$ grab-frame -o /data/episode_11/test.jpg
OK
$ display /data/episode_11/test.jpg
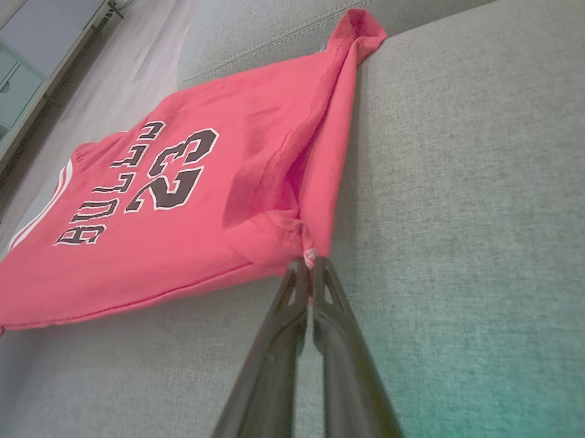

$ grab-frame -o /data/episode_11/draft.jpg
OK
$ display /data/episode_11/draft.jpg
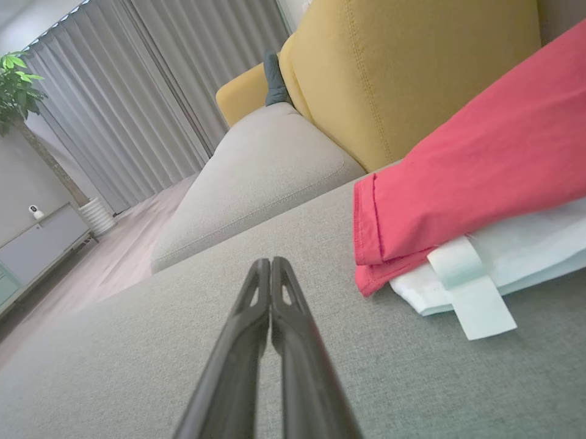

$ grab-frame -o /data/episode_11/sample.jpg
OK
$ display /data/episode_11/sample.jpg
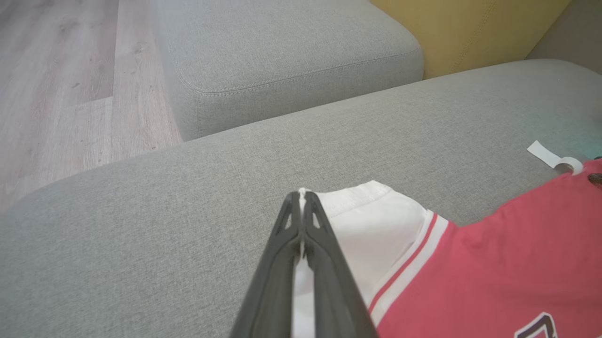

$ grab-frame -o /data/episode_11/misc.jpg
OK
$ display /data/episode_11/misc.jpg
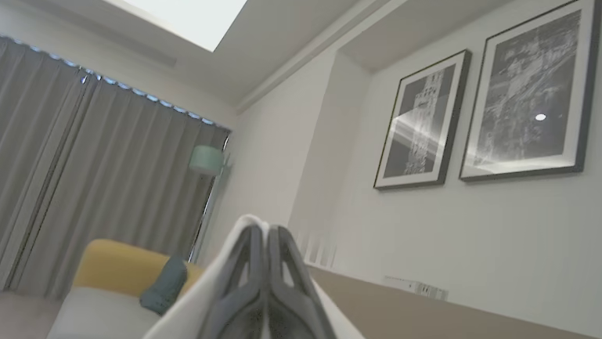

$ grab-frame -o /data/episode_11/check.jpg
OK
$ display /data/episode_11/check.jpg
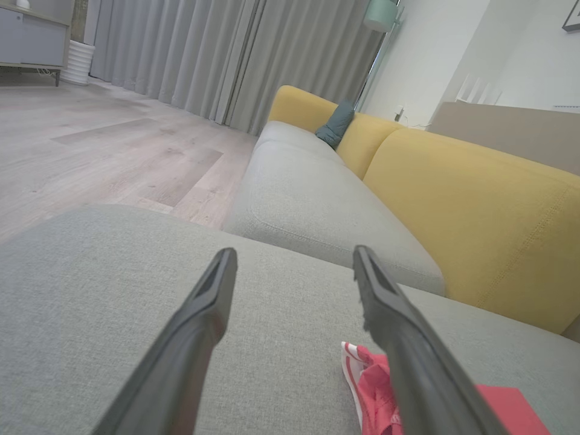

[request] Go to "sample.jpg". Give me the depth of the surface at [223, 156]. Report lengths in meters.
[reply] 0.261
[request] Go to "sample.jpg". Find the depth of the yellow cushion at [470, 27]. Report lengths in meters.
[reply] 0.473
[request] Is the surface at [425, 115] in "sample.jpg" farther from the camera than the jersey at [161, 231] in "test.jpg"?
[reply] yes
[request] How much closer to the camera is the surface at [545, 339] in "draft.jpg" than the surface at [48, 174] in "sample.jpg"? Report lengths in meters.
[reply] 0.496
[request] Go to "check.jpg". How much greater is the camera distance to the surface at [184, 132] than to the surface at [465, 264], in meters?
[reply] 1.846
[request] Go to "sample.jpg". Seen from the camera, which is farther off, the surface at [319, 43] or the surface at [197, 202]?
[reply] surface at [319, 43]
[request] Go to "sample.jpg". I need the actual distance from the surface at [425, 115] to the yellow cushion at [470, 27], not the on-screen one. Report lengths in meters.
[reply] 0.356
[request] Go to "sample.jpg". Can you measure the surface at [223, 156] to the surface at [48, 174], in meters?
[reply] 0.783
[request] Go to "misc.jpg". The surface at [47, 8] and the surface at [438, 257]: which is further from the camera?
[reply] surface at [47, 8]
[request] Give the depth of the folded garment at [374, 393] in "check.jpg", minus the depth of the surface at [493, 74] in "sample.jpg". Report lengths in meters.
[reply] -0.166
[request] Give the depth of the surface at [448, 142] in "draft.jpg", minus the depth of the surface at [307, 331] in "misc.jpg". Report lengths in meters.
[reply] 0.169
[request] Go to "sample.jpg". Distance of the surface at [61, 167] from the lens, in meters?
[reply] 0.675
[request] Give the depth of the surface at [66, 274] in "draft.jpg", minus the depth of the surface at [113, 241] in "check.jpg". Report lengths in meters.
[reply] 2.116
